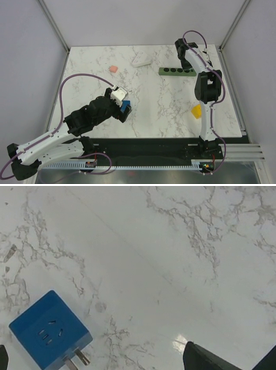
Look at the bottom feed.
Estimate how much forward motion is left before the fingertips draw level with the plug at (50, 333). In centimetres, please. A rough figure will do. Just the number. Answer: 10
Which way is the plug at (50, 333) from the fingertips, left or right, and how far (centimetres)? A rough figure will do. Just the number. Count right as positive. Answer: -4
